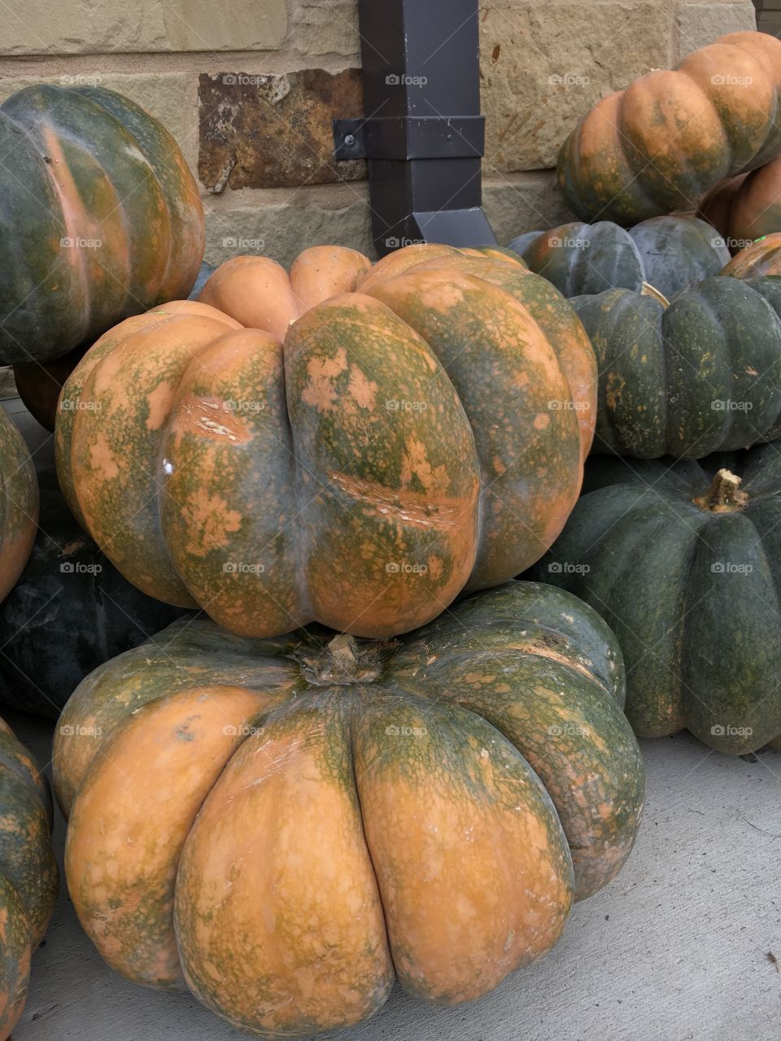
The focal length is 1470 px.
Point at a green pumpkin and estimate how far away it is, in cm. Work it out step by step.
Location: (624, 255)
Edges: (512, 249), (728, 251)
Size in the image = √((728 − 512)² + (251 − 249)²) = 216 px
Physical size ≈ 24.6 cm
Distance = focal length × physical size ÷ size in the image = 1470 × 24.6 ÷ 216 = 167.4 cm
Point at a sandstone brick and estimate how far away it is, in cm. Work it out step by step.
Location: (289, 222)
Edges: (207, 228), (370, 214)
Size in the image = √((370 − 207)² + (228 − 214)²) = 164 px
Physical size ≈ 19.0 cm
Distance = focal length × physical size ÷ size in the image = 1470 × 19.0 ÷ 164 = 170.3 cm
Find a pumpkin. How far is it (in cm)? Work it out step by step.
Location: (335, 437)
Edges: (60, 483), (594, 396)
Size in the image = √((594 − 60)² + (483 − 396)²) = 541 px
Physical size ≈ 41.1 cm
Distance = focal length × physical size ÷ size in the image = 1470 × 41.1 ÷ 541 = 111.7 cm
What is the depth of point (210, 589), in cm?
111.2
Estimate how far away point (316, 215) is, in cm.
173.9
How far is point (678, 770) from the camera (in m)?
1.284
